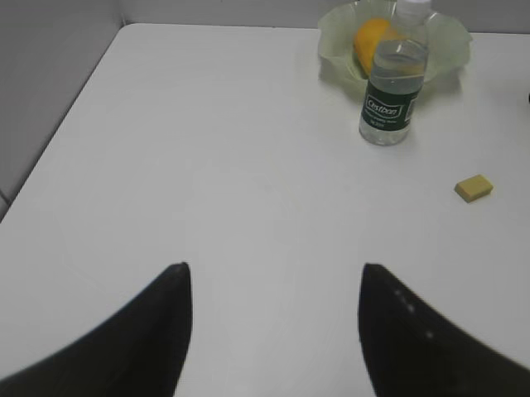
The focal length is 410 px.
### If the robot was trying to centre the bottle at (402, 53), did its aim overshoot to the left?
yes

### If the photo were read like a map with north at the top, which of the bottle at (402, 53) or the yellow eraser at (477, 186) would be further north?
the bottle

